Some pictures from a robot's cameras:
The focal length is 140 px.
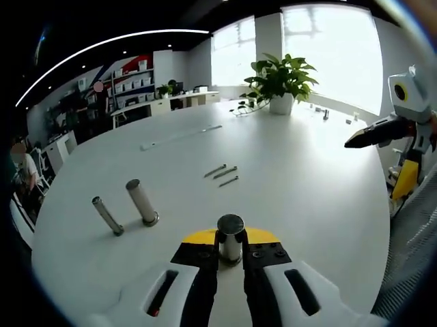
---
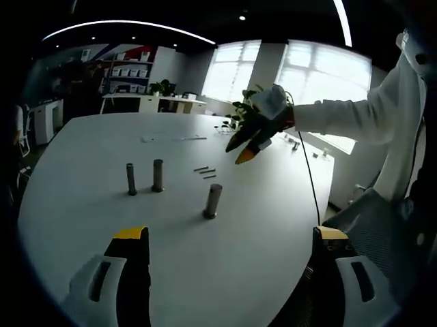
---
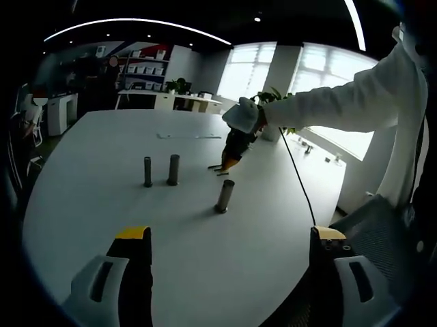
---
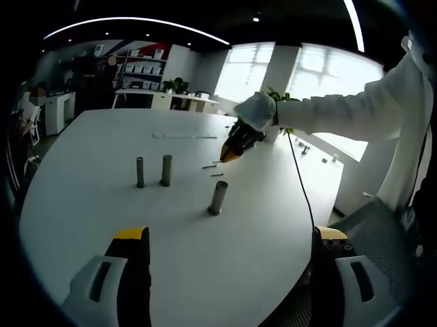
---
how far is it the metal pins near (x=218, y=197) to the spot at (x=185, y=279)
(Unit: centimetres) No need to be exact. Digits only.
14
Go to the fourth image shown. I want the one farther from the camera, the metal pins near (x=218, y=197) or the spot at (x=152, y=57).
spot at (x=152, y=57)
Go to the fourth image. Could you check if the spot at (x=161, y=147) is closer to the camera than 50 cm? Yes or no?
Yes.
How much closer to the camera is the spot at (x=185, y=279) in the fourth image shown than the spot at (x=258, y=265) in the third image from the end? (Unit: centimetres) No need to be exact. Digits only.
4
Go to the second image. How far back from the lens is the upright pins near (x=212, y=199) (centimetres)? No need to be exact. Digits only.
23
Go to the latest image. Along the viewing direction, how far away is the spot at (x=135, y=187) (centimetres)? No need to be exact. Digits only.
24
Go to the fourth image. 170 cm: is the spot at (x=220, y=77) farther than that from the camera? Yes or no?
Yes.
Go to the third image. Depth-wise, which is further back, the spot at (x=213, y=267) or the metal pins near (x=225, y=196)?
metal pins near (x=225, y=196)
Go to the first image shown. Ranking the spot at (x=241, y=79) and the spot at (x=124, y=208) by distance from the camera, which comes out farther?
spot at (x=241, y=79)
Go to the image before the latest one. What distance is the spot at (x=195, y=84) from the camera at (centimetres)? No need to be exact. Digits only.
492
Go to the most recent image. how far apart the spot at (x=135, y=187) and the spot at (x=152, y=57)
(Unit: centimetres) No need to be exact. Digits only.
547
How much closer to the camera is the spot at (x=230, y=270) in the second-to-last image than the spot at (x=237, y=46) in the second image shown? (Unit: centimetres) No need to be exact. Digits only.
276
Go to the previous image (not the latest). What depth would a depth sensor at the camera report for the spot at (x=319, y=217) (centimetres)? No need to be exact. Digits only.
32
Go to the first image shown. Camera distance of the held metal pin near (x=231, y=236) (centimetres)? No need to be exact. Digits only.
10
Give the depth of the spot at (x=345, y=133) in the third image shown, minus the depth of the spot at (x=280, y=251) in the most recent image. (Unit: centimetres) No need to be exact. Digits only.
154
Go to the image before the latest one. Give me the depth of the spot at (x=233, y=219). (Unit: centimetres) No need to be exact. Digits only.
26
